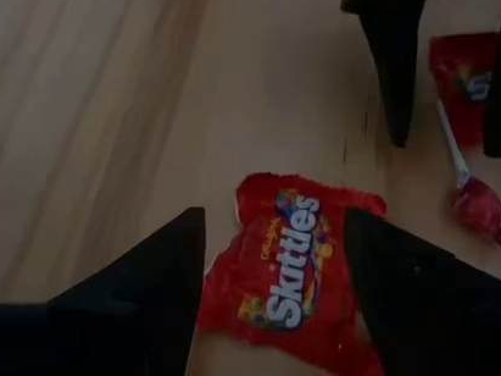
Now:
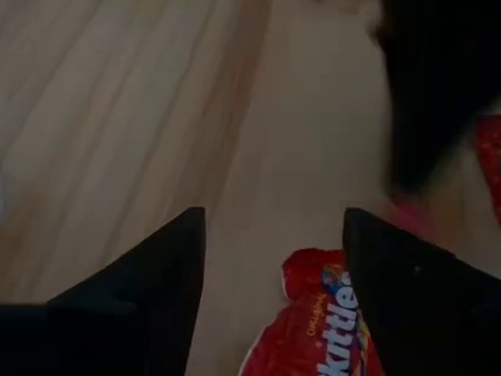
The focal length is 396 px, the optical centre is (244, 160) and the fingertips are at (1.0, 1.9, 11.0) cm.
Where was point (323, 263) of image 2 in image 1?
[278, 188]
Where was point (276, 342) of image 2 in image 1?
[229, 267]
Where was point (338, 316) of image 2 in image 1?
[292, 239]
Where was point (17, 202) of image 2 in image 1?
out of view
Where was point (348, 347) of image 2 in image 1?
[302, 268]
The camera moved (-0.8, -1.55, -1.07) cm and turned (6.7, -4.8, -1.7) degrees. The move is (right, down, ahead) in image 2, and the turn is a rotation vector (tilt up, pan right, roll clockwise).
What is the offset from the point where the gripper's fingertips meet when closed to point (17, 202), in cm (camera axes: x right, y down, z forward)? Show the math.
Match in image 1: out of view, so can't triangulate
Depth ~ 22.9 cm
Right of the camera = (x - centre x) * depth / focal length = (17 - 244) * 22.9 / 396 = -13.1 cm
Down from the camera = (y - centre y) * depth / focal length = (202 - 160) * 22.9 / 396 = 2.4 cm
From the fingertips = (right, down, depth) - fingertips = (-13.1, 2.4, 22.9) - (1.0, 1.9, 11.0) = (-14.1, 0.5, 11.9) cm
Is that point where the fingertips would close? no
